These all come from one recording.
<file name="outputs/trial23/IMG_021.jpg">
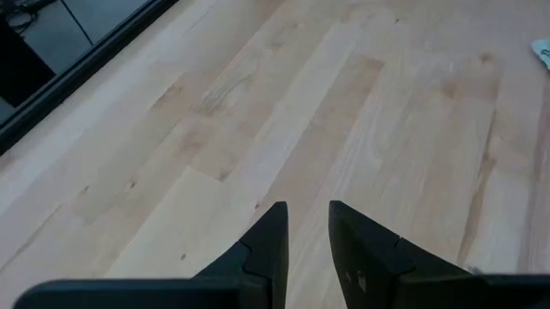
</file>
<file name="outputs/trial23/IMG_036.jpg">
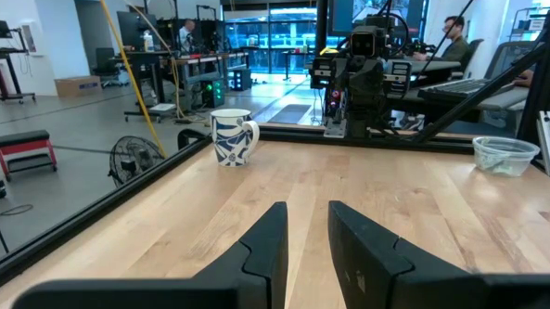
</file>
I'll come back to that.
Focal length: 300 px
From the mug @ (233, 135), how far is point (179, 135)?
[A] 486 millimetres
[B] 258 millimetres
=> [B] 258 millimetres
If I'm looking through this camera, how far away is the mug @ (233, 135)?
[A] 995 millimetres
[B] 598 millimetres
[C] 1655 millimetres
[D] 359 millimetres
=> [B] 598 millimetres
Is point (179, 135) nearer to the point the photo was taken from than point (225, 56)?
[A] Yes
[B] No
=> [A] Yes
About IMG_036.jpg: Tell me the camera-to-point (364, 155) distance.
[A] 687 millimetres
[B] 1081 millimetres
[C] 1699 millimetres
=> [A] 687 millimetres
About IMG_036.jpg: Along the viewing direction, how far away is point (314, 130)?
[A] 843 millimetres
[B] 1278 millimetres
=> [A] 843 millimetres
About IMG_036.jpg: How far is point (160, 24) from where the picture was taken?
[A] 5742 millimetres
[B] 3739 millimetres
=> [B] 3739 millimetres
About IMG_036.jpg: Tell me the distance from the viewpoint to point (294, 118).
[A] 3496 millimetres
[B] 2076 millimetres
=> [A] 3496 millimetres
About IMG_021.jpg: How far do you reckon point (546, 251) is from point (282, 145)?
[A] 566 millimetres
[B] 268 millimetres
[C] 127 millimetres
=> [B] 268 millimetres
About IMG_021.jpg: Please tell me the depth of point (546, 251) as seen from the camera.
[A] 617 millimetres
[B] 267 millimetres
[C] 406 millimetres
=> [B] 267 millimetres
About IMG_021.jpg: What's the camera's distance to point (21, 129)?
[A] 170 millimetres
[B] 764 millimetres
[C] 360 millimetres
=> [C] 360 millimetres
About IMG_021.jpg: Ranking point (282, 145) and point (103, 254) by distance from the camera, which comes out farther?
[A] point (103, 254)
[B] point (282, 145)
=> [B] point (282, 145)
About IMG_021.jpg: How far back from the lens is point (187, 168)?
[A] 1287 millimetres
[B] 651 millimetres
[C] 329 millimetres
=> [C] 329 millimetres
